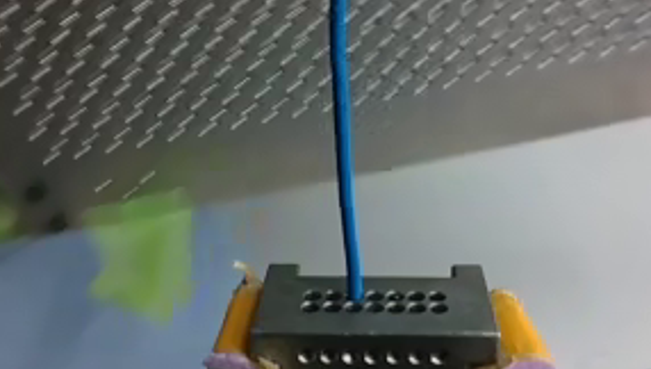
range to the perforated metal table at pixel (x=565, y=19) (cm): 41.2
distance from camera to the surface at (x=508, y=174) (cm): 54.9
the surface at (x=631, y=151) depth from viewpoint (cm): 54.4
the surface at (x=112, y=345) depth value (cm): 61.9
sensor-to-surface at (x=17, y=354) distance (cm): 60.4
